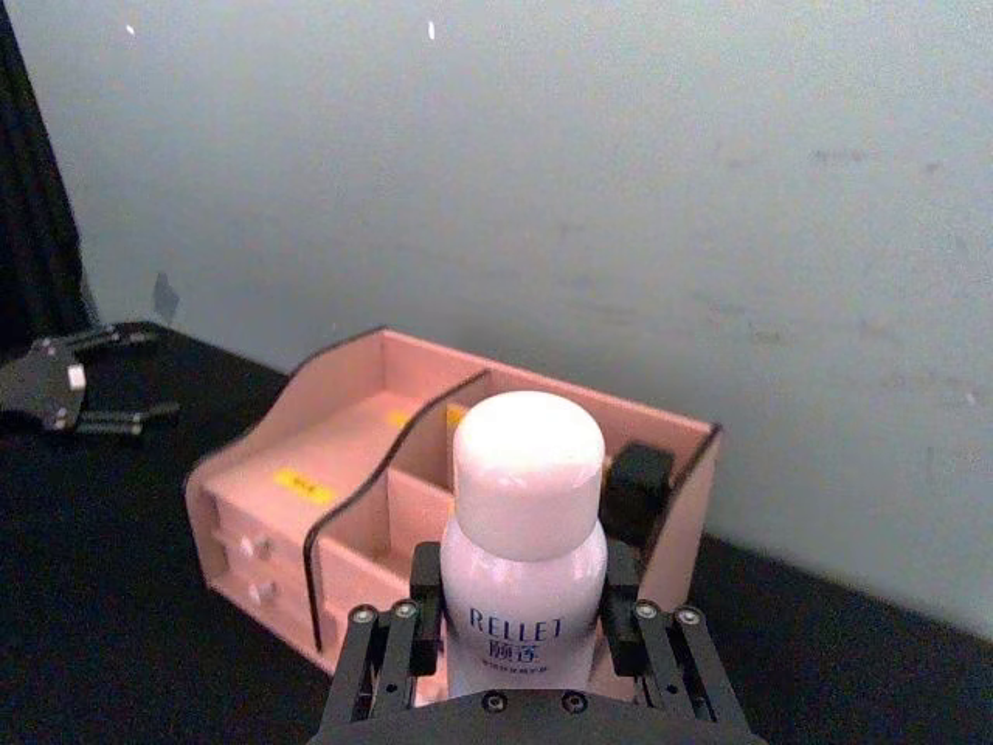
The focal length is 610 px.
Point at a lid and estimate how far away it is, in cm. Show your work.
Position in the image: (529, 446)
Edge pixels: (529, 391), (529, 559)
Span in pixels = 559 - 391 = 168 px
Actual span ≈ 3.7 cm
Distance = focal length · actual span / span in pixels = 610 · 3.7 / 168 = 13.4 cm
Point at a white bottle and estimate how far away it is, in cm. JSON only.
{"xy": [522, 544], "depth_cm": 13.0}
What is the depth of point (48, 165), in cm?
87.2
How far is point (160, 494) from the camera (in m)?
0.52
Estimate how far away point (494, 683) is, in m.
0.15
